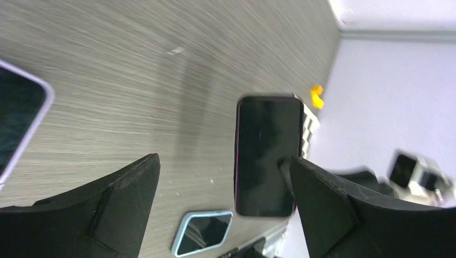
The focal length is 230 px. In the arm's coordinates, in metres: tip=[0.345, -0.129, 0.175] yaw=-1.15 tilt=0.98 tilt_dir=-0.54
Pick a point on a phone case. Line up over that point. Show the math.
Phone case: pixel (197, 214)
Spot straight below the gripper: (105, 110)
Error right in the image ≈ 0.114 m
Error up in the image ≈ -0.214 m
Image right, in the arm's axes = (cos(yaw), sin(yaw)) = (cos(-1.15), sin(-1.15)) = (0.408, -0.913)
Image up, in the arm's axes = (-sin(yaw), cos(yaw)) = (0.913, 0.408)
Move = error right × image right + error up × image up = 0.114 × (0.408, -0.913) + (-0.214) × (0.913, 0.408) = (-0.149, -0.191) m
Goal = tip + move = (0.345, -0.129) + (-0.149, -0.191) = (0.196, -0.320) m
Length of the move = √((-0.149)² + (-0.191)²) = 0.242 m
Lined up to begin with (within 0.02 m)? 0.242 ≥ 0.02, so no
